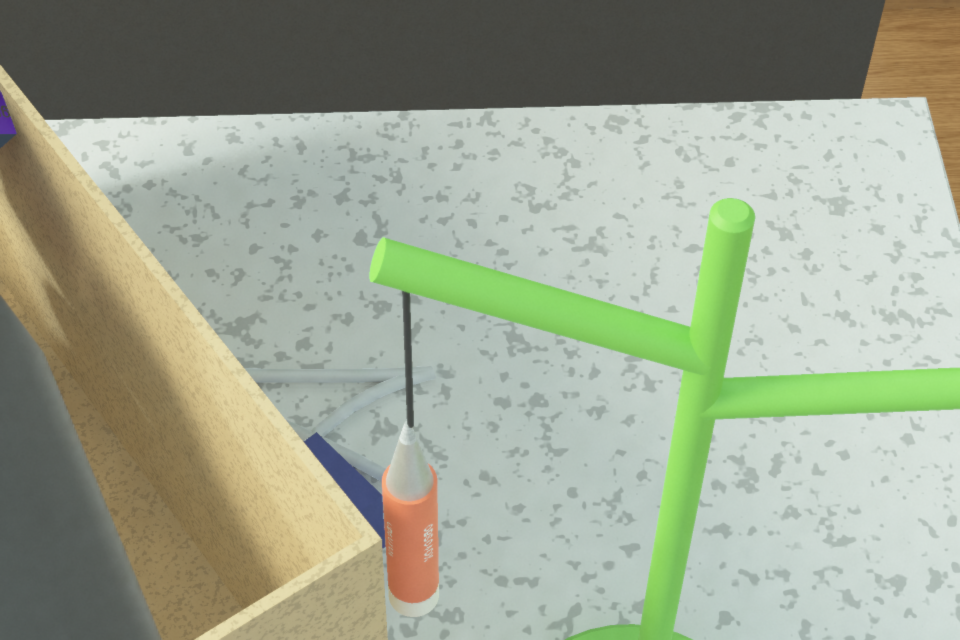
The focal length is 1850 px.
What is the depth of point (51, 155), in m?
0.722
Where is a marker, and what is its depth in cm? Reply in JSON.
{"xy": [411, 528], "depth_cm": 63.7}
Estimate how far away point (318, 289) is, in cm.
95.4
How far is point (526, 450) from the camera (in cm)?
89.5
